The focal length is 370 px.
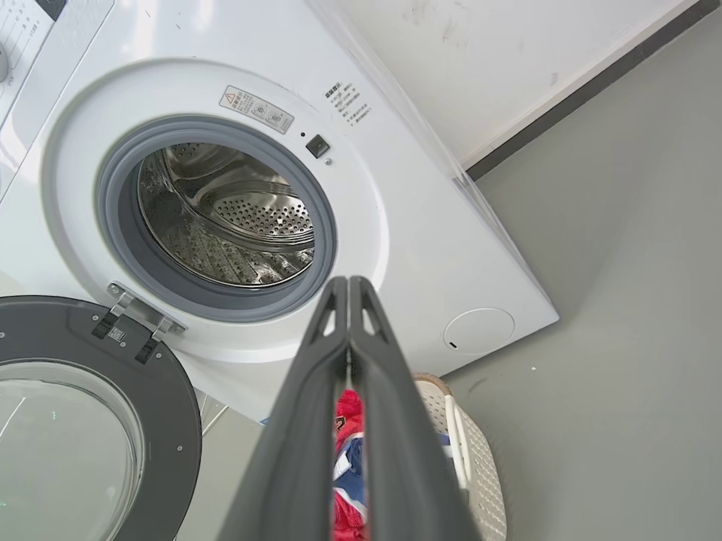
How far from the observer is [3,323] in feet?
1.54

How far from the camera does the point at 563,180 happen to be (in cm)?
84.8

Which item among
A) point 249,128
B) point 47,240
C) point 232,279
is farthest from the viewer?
point 232,279

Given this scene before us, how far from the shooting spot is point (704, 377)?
464mm

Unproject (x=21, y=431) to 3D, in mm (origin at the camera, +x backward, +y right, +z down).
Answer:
(-457, -448, 214)

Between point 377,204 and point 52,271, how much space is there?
51.0 cm

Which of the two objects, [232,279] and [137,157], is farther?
[232,279]

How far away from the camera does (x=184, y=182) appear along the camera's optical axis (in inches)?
33.95

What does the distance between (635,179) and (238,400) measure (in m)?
0.88

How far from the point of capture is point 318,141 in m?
0.45

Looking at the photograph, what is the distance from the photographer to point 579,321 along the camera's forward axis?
2.037ft

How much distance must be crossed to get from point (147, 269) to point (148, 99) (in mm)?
277

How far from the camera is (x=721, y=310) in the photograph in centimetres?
49.4

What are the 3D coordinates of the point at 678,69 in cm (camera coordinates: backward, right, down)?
(-81.0, 68.9, -43.7)

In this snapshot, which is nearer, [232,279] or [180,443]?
[180,443]

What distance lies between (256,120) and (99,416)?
0.47 meters

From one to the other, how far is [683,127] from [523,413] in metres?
0.62

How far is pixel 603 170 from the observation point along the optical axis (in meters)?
0.79

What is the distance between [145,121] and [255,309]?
1.068 feet

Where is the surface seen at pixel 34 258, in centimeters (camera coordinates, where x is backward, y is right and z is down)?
(-53.3, -49.8, -1.9)

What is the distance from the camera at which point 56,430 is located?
18.98 inches

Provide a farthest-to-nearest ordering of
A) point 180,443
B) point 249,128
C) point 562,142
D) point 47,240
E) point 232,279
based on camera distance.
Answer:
point 562,142 > point 232,279 > point 180,443 > point 47,240 > point 249,128

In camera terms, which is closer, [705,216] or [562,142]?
[705,216]
